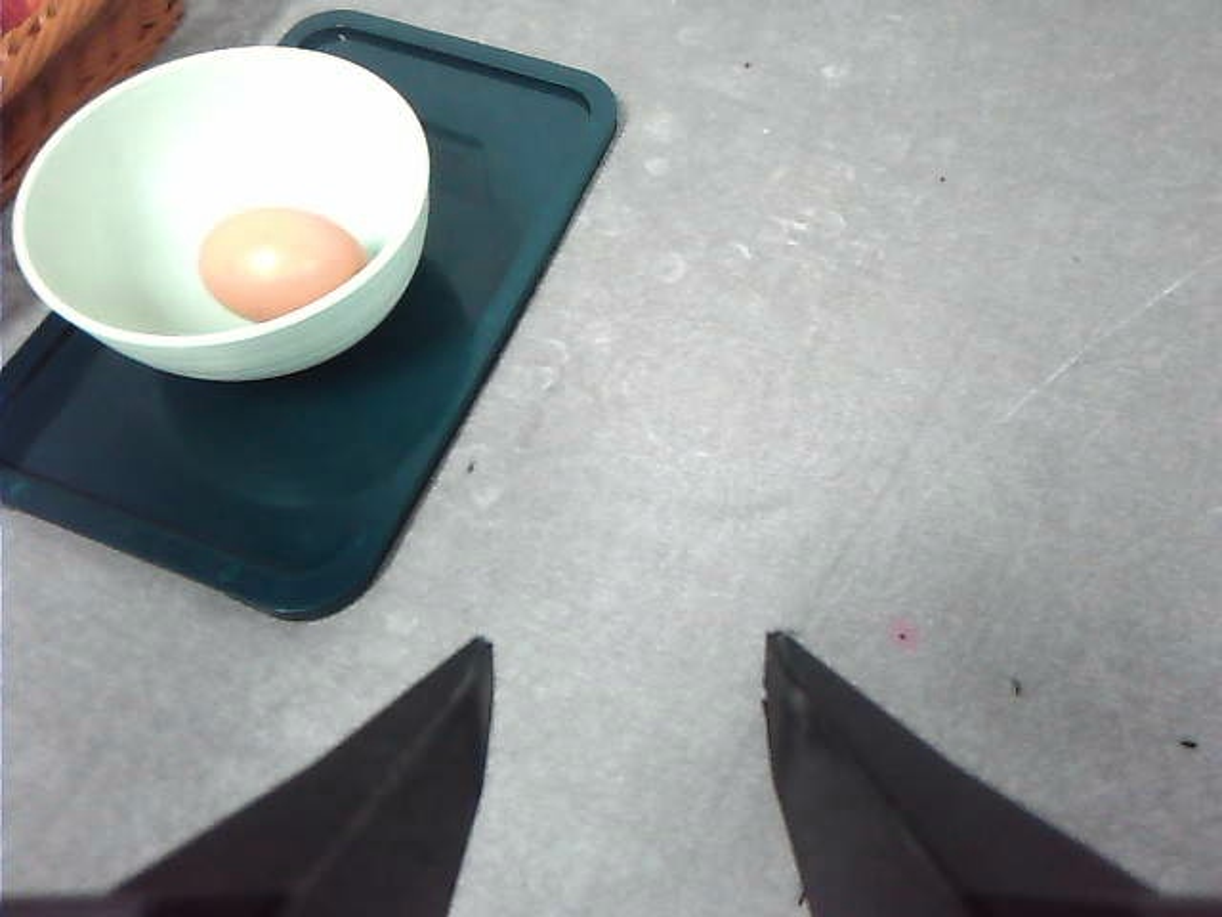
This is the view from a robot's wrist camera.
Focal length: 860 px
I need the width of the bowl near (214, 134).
Around 5.1 inches
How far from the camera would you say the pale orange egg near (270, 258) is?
Around 12.1 inches
